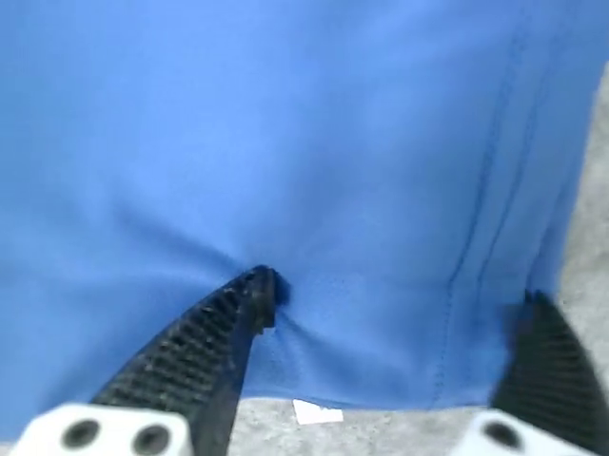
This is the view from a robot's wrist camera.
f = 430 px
the spot at pixel (569, 138) vs the spot at pixel (454, 345), which is further away
Answer in a sentence.
Answer:
That's the spot at pixel (454, 345).
Work out how much farther the spot at pixel (171, 242) lies from the camera than the spot at pixel (550, 169) does. [centimetres] Answer in a sentence.
Answer:
It's 2.4 cm farther away.
Give the depth of the spot at pixel (585, 183) relative to the camera. [centimetres] Tell me briefly.
Answer:
10.4 cm, roughly.
Report the depth value at the spot at pixel (206, 369). [centimetres] Tell me briefly.
Answer:
Somewhere near 9.0 cm.
Roughly how far is the spot at pixel (579, 359) from the spot at pixel (585, 183) in the actual scene in centimetres? Tell me briefly.
Answer:
Around 4.2 cm.
So how far away from us is the spot at pixel (579, 359) in this picture in centimetres? Answer in a sentence.
Answer:
It's roughly 8.8 cm from the lens.
